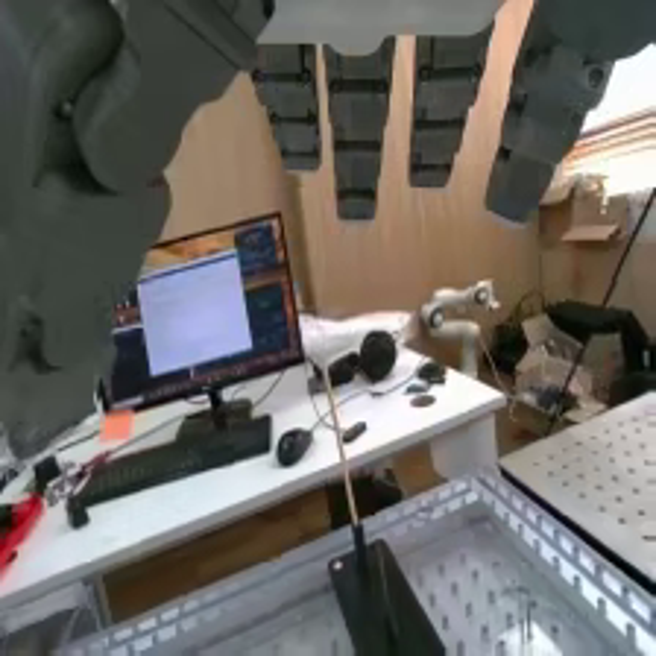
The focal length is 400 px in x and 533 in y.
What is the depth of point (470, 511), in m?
0.482
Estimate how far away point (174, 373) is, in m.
1.073
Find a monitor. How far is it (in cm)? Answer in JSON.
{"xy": [212, 311], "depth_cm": 108.5}
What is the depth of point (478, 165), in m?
3.053
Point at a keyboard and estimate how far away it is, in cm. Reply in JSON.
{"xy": [200, 452], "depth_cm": 93.5}
